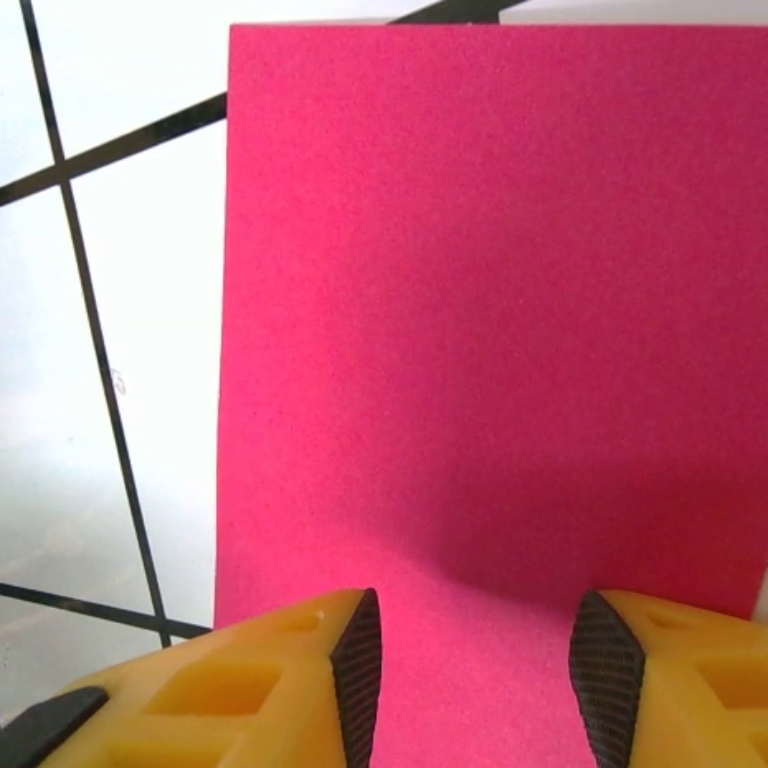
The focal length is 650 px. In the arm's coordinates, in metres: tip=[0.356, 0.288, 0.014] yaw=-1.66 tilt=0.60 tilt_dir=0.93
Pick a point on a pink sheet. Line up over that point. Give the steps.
Pink sheet: pixel (537, 265)
Spot straight below the gripper: (506, 601)
Offset right in the image ~ 0.006 m
Offset up in the image ~ 0.049 m
Image right, in the arm's axes = (cos(yaw), sin(yaw)) = (cos(-1.66), sin(-1.66)) = (-0.089, -0.996)
Image up, in the arm's axes = (-sin(yaw), cos(yaw)) = (0.996, -0.089)
Move = offset right * image right + offset up * image up = 0.006 * (-0.089, -0.996) + 0.049 * (0.996, -0.089) = (0.048, -0.010) m
Goal = tip + move = (0.356, 0.288) + (0.048, -0.010) = (0.404, 0.278) m
Distance to move = sqrt(0.048**2 + (-0.010)**2) = 0.049 m
Already lined up (within 0.02 m)? 0.049 >= 0.02, so no
